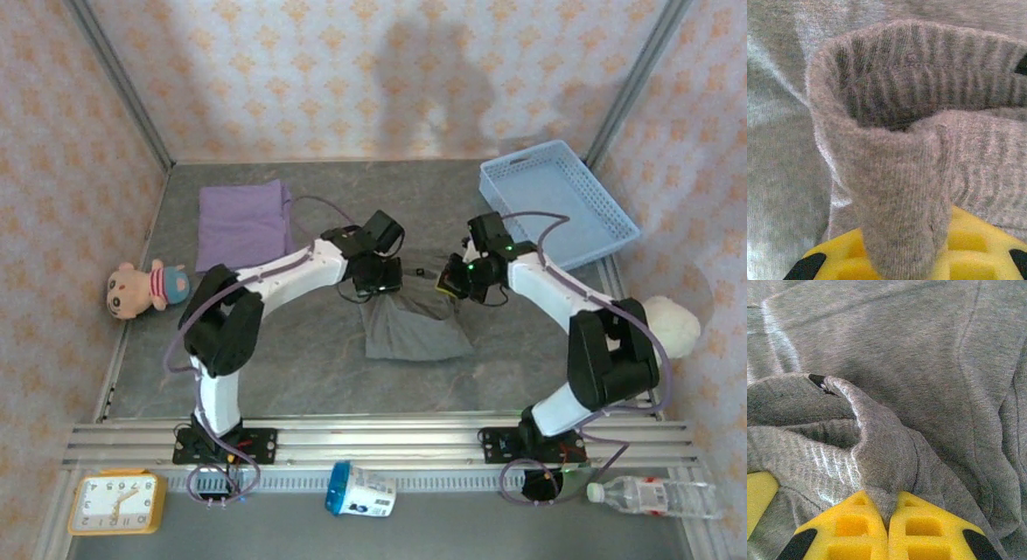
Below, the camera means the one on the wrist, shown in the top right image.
The ribbed waistband at (x=973, y=152): how far in front of the fingers, along the direction the hand points, in cm? Leave out the unit.
2.8

need to line up on the ribbed waistband at (x=973, y=152), how much each way
Report lengths in cm.
2.3 to the right, 0.9 up

